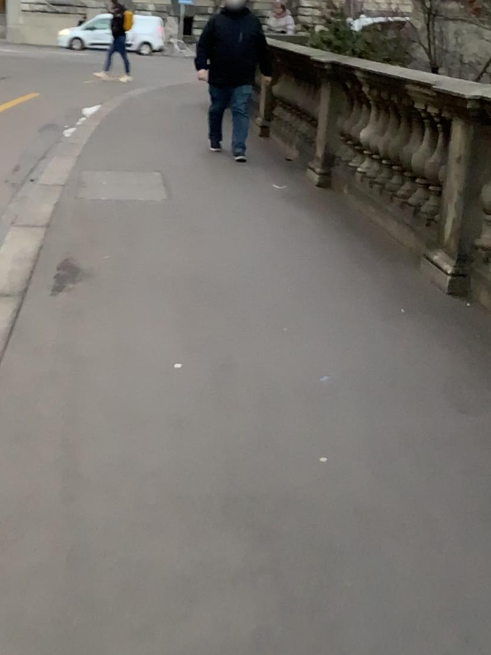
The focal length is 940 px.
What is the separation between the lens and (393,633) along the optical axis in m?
2.33

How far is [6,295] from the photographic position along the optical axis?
15.5ft

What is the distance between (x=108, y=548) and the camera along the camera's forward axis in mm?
2600

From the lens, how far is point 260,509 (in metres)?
2.84

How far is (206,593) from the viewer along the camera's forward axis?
2434mm

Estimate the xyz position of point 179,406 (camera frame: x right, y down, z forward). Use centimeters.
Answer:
(-24, 29, 350)

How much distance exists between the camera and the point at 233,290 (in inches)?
193

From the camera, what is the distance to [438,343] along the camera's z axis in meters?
4.27

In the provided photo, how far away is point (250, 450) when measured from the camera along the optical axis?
10.5 ft

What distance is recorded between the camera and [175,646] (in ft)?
7.33

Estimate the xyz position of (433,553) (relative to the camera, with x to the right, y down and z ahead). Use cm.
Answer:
(51, 62, 266)
